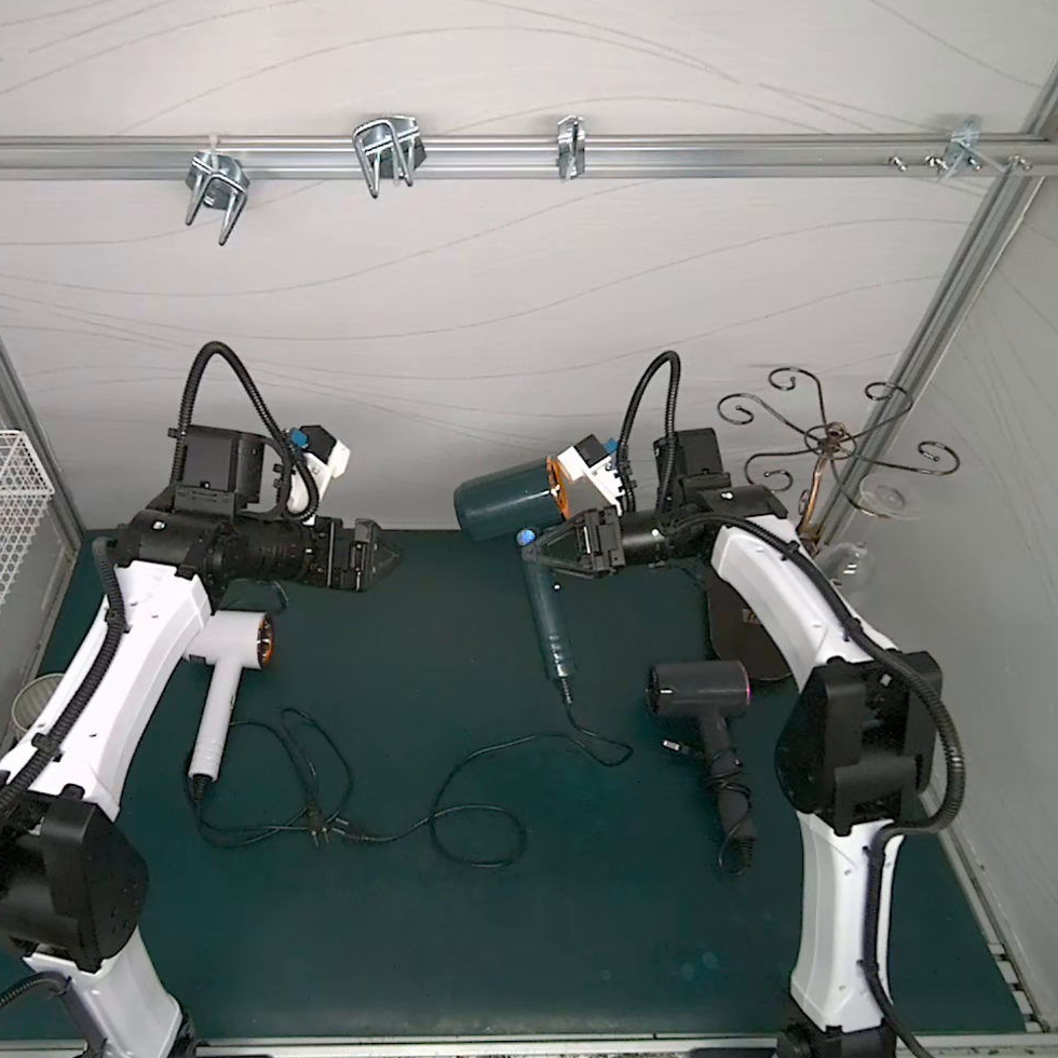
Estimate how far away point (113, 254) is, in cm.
92.5
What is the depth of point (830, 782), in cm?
58.7
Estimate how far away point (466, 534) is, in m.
0.857
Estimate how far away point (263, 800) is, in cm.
95.2
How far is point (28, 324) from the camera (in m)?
0.996
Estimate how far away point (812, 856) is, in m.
0.635
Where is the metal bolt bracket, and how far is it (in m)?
(965, 147), 0.782 m
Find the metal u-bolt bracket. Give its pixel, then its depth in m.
(390, 148), 0.789 m
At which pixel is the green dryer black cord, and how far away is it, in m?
(340, 841), 0.914 m
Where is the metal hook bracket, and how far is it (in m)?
(226, 177), 0.810 m
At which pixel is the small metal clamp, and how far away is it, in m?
(570, 152), 0.803 m
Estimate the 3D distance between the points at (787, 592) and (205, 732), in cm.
68.2
